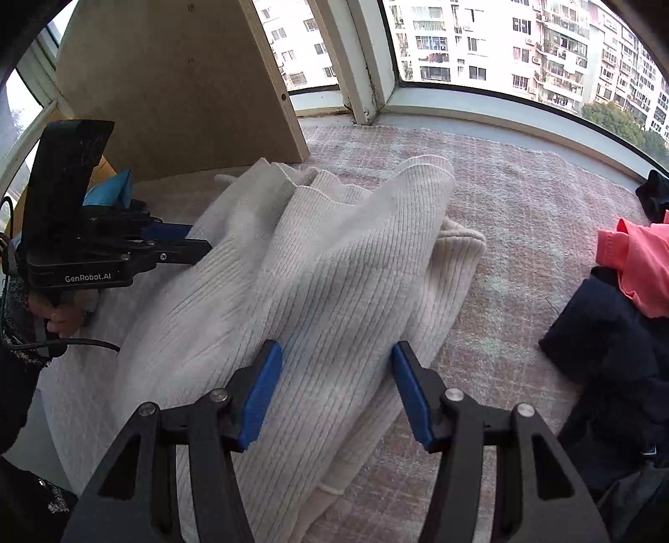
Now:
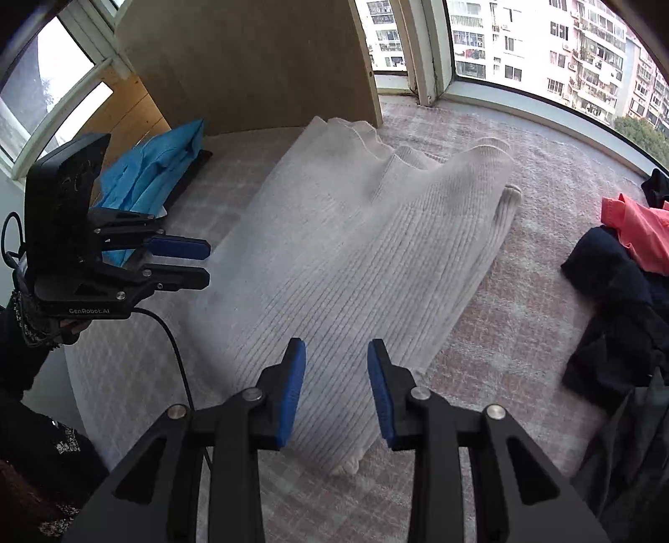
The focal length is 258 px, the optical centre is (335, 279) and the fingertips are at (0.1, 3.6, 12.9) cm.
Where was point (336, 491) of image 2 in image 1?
out of view
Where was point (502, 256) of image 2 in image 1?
[454, 340]
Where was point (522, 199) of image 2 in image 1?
[487, 247]
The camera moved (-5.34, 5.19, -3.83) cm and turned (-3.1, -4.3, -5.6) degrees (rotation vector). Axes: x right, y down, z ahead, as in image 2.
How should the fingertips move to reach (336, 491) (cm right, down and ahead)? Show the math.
Match in image 1: out of view, so can't triangulate
Depth by eye ≈ 13.0 cm
Right of the camera ≈ 0.0 cm
Down from the camera ≈ 14.3 cm
Offset = (right, down, depth) − fingertips = (0.0, 14.3, 13.0) − (0.1, 3.6, 12.9) = (-0.1, 10.7, 0.1) cm
Between the fingers? no
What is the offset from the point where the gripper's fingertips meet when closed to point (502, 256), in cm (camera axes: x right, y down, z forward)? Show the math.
Match in image 1: (454, 340)
Lens distortion: too large to triangulate
Depth by eye ≈ 16.3 cm
Right of the camera ≈ 12.4 cm
Down from the camera ≈ -1.7 cm
Offset = (right, down, depth) − fingertips = (12.4, -1.7, 16.3) − (0.1, 3.6, 12.9) = (12.3, -5.3, 3.4) cm
Between the fingers? no
